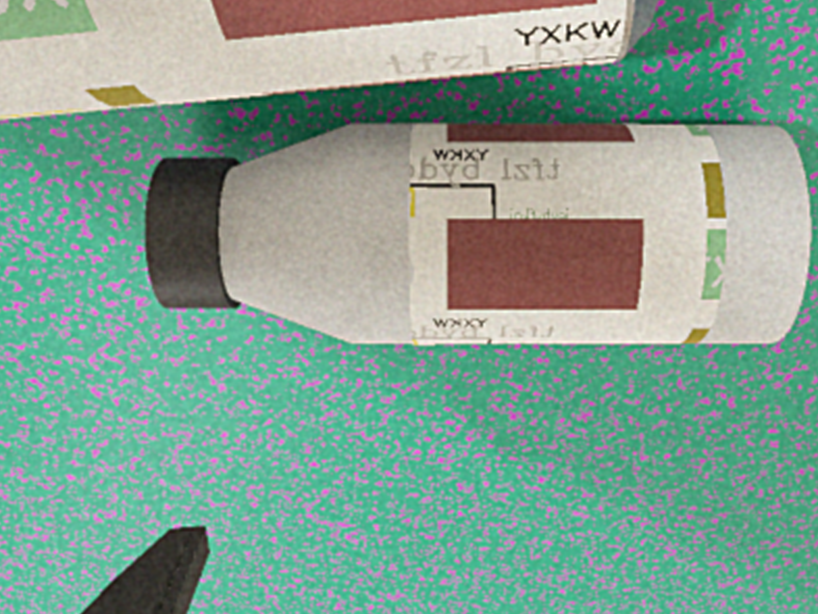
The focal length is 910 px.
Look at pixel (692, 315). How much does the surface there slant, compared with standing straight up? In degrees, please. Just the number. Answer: 87
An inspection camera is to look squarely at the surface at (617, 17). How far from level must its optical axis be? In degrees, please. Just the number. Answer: 68
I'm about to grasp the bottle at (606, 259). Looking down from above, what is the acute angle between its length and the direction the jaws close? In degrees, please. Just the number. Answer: 2
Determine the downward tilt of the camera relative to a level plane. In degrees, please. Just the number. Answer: 44
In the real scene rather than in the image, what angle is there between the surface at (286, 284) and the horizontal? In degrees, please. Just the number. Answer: 22
